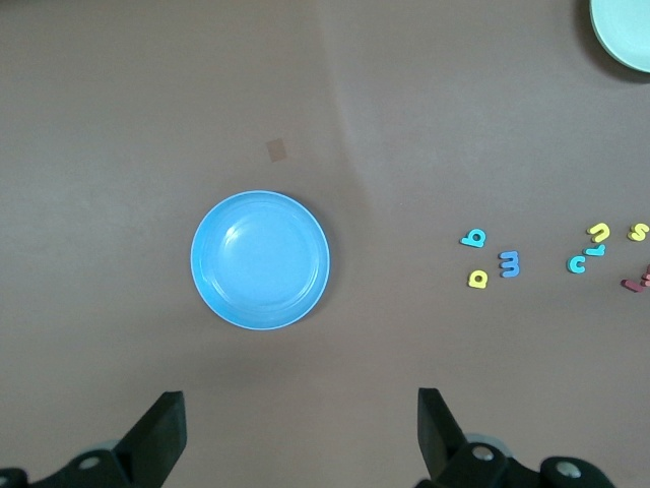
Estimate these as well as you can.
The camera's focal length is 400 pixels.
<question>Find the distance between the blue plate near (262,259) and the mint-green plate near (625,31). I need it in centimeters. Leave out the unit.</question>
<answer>58.5</answer>
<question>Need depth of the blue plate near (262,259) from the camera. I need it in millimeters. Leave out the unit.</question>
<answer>574</answer>
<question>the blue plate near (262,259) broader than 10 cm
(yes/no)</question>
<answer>yes</answer>
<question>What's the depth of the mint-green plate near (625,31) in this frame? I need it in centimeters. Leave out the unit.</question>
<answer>52.7</answer>
